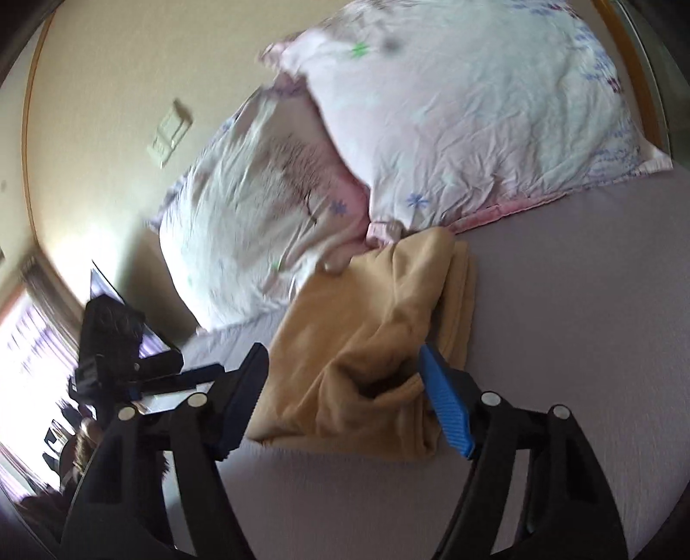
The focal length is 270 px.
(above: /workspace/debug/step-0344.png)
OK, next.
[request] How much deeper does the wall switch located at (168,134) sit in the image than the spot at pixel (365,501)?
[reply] 34.1 centimeters
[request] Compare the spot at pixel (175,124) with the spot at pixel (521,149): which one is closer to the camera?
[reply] The spot at pixel (521,149)
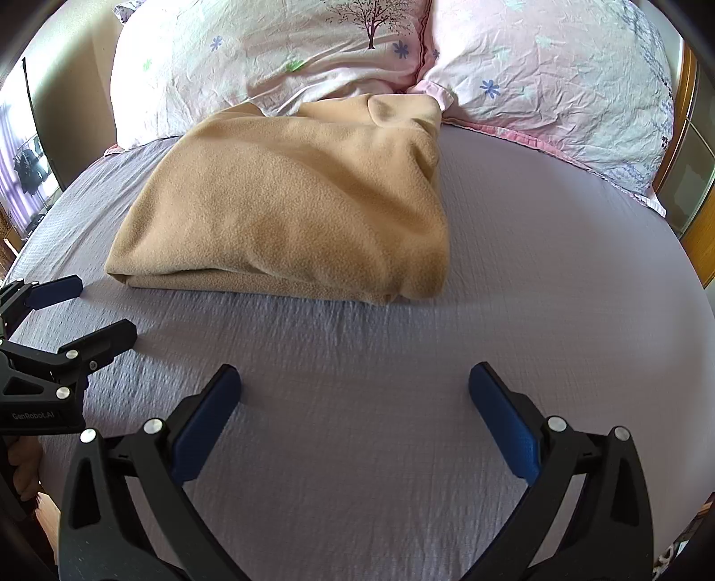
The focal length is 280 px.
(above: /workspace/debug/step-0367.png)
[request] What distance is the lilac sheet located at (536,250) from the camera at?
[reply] 18.3 centimeters
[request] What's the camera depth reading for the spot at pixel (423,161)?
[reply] 11.0 centimeters
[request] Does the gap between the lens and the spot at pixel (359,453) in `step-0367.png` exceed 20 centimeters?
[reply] No
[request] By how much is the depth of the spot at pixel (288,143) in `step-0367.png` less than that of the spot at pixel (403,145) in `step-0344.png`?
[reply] 16.1 centimeters
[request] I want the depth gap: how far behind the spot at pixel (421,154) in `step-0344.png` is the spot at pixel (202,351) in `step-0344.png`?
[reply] 32.7 centimeters
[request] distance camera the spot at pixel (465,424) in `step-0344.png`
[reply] 6.6 centimeters
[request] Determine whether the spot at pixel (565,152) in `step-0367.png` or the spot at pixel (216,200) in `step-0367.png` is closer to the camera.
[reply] The spot at pixel (216,200) in `step-0367.png`
